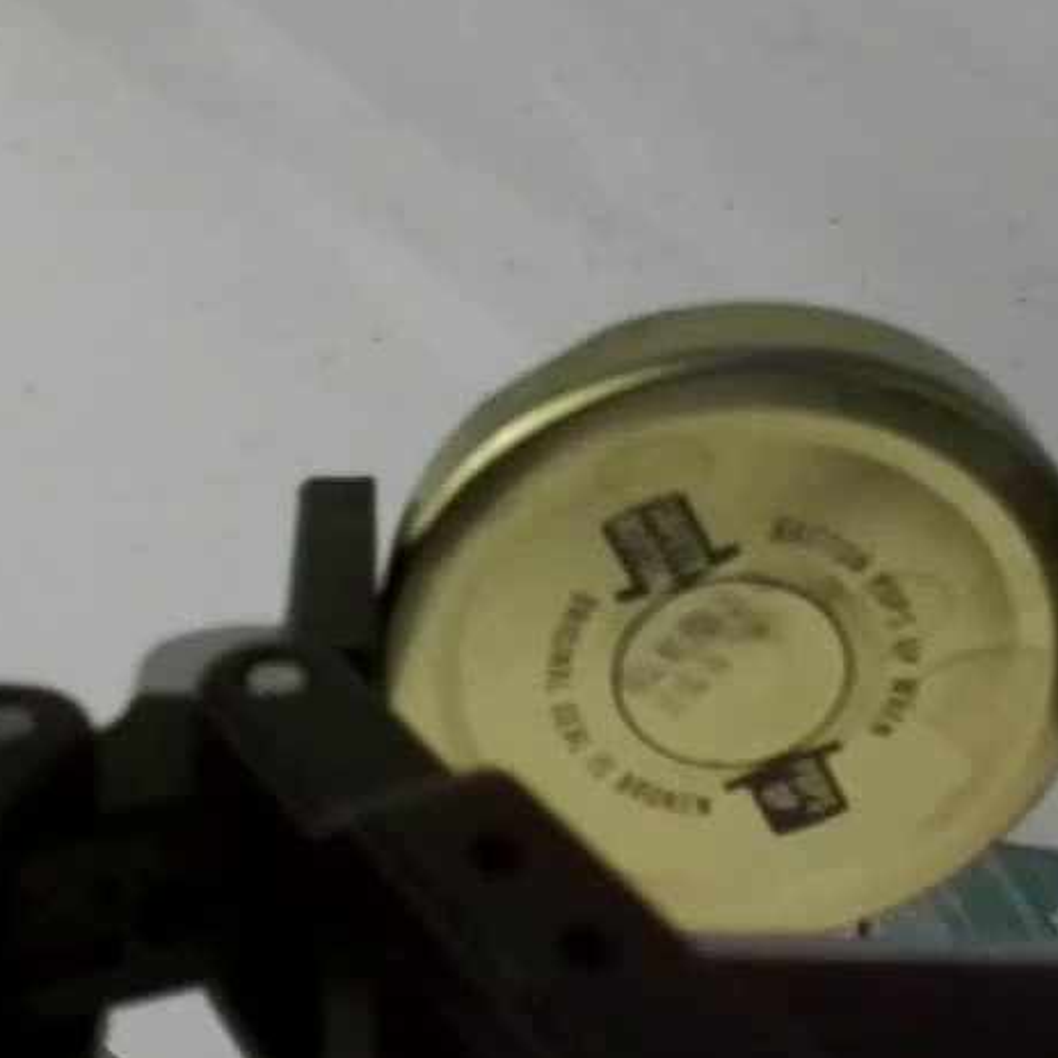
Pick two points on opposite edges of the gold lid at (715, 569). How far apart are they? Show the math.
True size: about 6.2 cm
Endpoints: (485, 405), (1039, 800)
Size in the image = sqrt((1039 - 485)^2 + (800 - 405)^2) = 680 px
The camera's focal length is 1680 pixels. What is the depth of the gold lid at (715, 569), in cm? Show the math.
Depth = focal length * true size / size in the image = 1680 * 6.2 / 680 = 15.3 cm
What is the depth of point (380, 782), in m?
0.106
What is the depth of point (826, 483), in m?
0.141
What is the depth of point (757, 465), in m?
0.140
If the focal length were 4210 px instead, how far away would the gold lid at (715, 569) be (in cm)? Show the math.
Depth = focal length * true size / size in the image = 4210 * 6.2 / 680 = 38.4 cm
